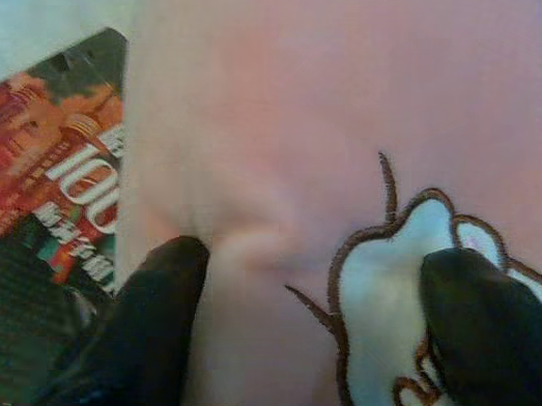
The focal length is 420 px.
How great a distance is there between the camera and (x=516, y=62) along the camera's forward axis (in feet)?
0.34

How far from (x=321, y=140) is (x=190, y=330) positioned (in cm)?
4.7

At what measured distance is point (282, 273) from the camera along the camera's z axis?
0.278 feet

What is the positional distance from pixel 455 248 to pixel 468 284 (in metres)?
0.01

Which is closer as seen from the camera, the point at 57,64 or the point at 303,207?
the point at 303,207

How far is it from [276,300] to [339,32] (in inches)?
2.33

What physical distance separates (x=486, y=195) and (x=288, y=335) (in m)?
0.06

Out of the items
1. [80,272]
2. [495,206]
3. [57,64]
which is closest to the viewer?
[495,206]

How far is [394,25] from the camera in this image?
96mm

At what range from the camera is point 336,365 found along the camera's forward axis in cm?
8.4

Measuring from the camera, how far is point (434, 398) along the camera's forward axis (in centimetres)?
8.1

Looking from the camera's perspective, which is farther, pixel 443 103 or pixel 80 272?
pixel 80 272

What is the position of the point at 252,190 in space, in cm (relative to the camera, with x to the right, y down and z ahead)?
(-0.4, -0.2, 8.7)

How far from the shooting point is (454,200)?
0.10m

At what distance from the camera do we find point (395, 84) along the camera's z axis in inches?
3.75

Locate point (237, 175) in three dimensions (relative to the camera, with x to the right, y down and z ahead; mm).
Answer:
(-7, -5, 87)

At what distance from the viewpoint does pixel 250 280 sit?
84 mm

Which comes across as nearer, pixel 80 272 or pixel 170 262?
pixel 170 262

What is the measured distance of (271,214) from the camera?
0.281 feet

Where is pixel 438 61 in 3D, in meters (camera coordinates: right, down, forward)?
(0.039, -0.033, 0.098)

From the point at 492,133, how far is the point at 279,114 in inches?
2.18

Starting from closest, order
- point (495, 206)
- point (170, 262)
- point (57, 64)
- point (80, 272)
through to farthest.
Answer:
point (170, 262), point (495, 206), point (80, 272), point (57, 64)

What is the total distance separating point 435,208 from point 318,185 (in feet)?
0.10
